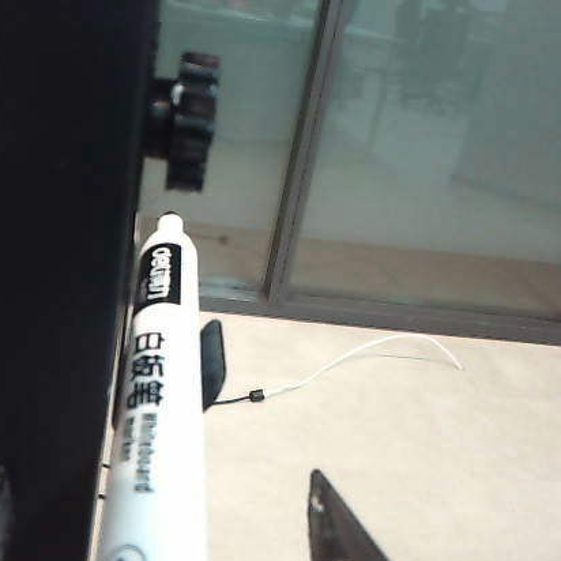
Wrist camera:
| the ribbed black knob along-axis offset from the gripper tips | 2.3 cm |
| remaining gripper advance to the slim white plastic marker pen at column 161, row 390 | 1.1 cm |
